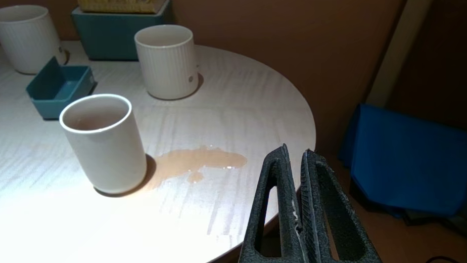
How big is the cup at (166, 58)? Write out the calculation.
True span: about 12.9 cm
Endpoints: (162, 25), (172, 99)
Span in pixels = sqrt((172 - 162)^2 + (99 - 25)^2) = 75 px
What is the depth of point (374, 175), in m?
0.735
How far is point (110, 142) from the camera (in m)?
0.338
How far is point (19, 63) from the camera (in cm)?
58.3
